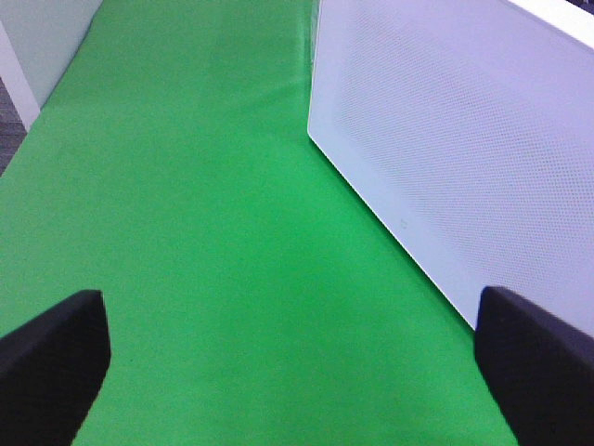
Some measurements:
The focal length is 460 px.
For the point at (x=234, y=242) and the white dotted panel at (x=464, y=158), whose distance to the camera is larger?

The point at (x=234, y=242) is the farther one.

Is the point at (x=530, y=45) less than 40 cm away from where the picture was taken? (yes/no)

Yes

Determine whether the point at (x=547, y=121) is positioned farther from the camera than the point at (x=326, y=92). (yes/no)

No

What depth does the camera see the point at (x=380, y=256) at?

The depth is 43.8 cm.

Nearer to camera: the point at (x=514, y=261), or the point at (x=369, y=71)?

The point at (x=514, y=261).

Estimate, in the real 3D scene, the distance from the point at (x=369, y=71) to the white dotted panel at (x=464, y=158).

Looks like 12.1 cm.

